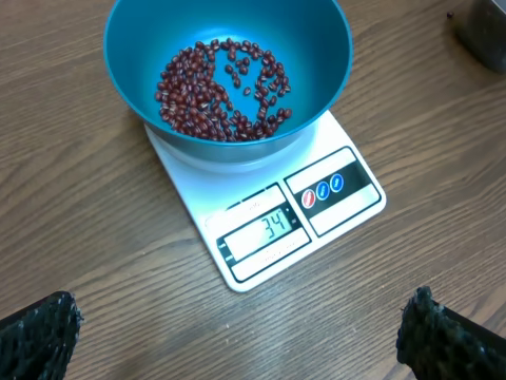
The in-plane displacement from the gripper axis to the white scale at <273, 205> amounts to 22 mm to the right and 59 mm down.
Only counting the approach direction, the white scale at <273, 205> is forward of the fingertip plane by 171 mm.
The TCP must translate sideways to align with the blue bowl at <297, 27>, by 43 mm to the right.
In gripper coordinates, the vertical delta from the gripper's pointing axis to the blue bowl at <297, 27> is 69 mm up.
